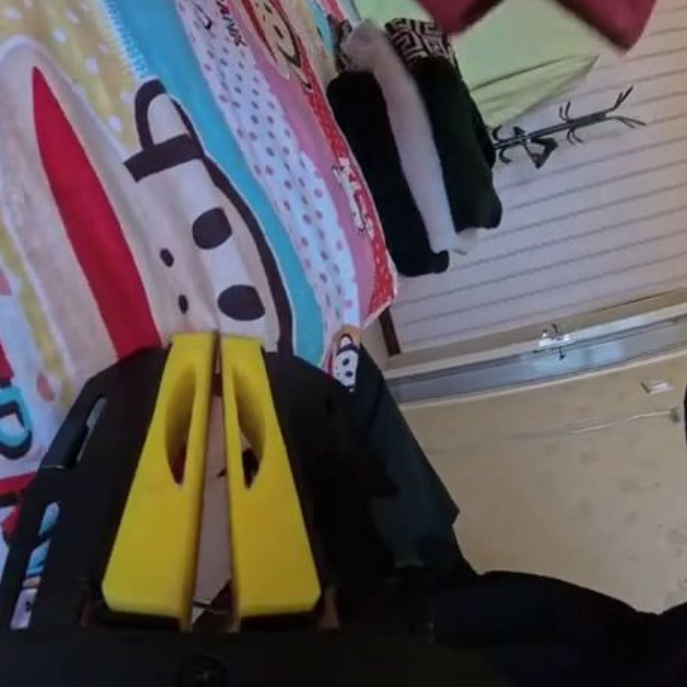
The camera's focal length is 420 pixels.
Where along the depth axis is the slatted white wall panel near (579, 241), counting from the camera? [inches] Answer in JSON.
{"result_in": 90.4}
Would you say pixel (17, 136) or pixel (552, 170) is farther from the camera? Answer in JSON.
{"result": "pixel (552, 170)"}
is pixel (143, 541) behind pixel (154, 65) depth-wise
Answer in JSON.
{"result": false}
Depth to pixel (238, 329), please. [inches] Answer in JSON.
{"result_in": 7.2}
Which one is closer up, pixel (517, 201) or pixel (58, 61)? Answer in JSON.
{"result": "pixel (58, 61)"}
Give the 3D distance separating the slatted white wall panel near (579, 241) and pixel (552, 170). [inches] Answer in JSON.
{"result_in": 16.5}
